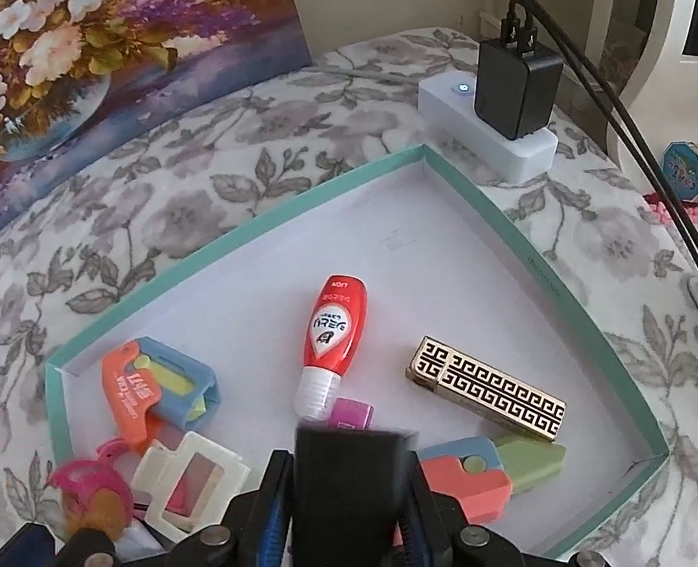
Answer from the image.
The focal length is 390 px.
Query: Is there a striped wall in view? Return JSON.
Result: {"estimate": false}
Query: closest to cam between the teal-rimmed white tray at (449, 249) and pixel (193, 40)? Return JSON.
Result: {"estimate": "teal-rimmed white tray at (449, 249)"}
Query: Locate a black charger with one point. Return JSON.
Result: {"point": [514, 93]}
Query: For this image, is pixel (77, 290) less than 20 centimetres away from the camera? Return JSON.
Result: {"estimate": false}
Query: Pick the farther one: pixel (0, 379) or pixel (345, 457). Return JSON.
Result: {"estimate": "pixel (0, 379)"}
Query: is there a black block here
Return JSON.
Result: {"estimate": true}
